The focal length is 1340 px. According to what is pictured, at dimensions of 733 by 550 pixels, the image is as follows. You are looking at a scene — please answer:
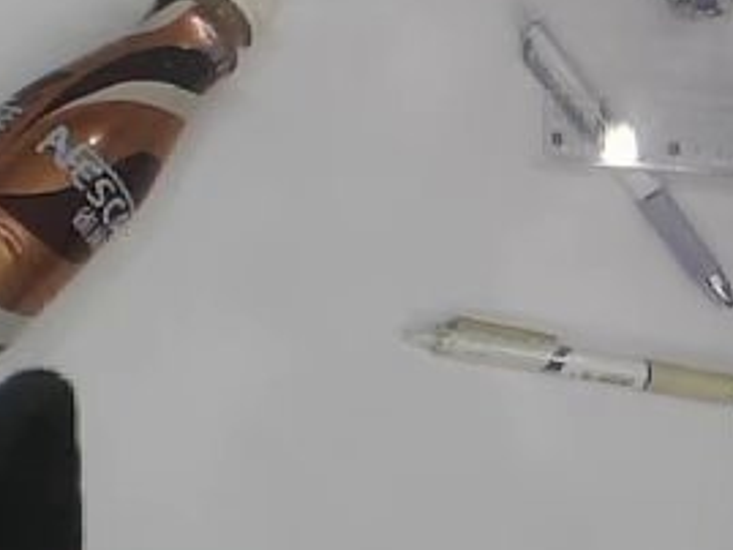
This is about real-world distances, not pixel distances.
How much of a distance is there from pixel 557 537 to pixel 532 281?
0.309ft

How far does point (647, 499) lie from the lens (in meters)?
0.52

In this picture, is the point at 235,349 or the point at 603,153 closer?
the point at 235,349

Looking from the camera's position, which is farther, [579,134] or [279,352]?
[579,134]

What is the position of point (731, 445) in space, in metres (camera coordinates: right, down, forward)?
(0.141, 0.065, 0.530)

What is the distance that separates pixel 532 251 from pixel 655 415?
3.06 inches

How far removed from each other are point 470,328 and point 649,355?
0.08m

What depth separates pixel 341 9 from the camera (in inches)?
20.55

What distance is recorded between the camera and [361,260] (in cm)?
50.6

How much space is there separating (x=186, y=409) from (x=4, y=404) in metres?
0.37

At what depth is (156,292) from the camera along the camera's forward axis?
486 millimetres

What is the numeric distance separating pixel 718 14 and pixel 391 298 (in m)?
0.19

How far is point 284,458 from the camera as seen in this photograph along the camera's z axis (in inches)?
19.21

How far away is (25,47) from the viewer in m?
0.49

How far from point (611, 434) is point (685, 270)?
0.07m

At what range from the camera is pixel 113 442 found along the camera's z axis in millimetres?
474

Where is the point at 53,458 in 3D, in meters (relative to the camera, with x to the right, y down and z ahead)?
(-0.025, 0.015, 0.113)

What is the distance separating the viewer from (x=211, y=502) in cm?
47.9

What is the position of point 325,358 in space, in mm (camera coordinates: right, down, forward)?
(-15, 30, 497)

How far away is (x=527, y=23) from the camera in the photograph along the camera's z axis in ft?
1.77
